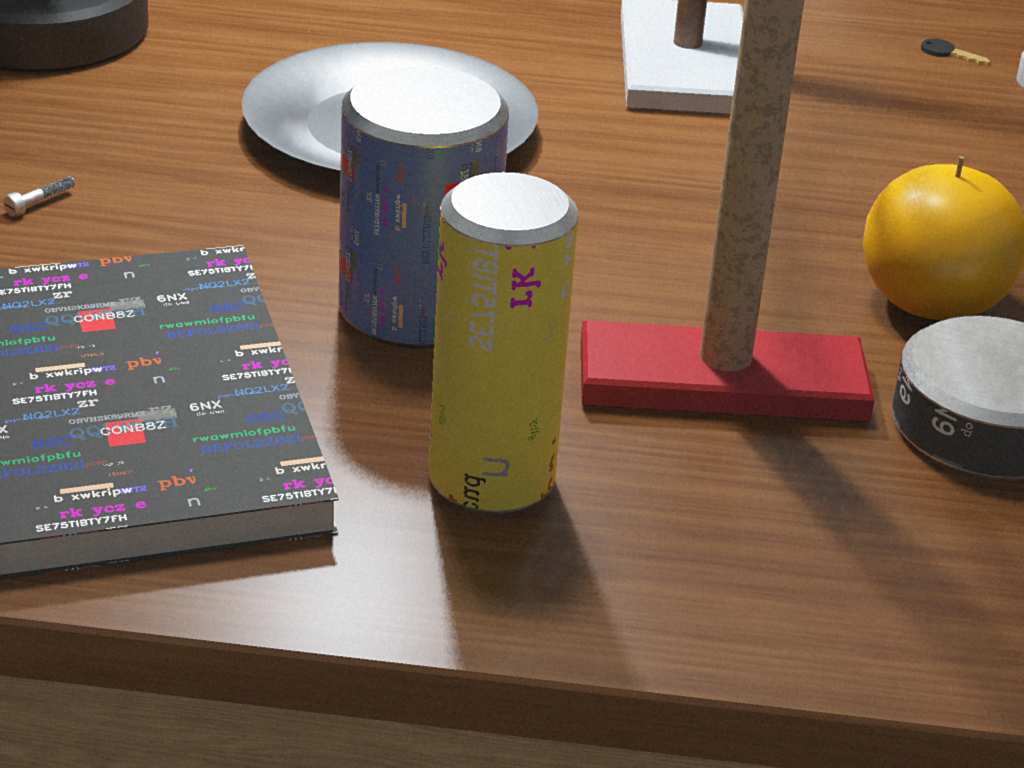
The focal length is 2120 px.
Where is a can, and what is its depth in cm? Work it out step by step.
Pixel: (501, 340)
Edge pixels: (483, 512), (513, 173)
Size in the image = sqrt((513 - 483)^2 + (512 - 173)^2) = 340 px
Physical size: about 13.9 cm
Depth = focal length * physical size / size in the image = 2120 * 13.9 / 340 = 86.7 cm
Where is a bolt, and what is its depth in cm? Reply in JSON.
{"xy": [20, 202], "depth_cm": 103.9}
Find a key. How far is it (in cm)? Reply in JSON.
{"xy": [949, 50], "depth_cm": 126.8}
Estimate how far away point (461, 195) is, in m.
0.813
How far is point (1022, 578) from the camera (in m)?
0.853
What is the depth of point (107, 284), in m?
0.964
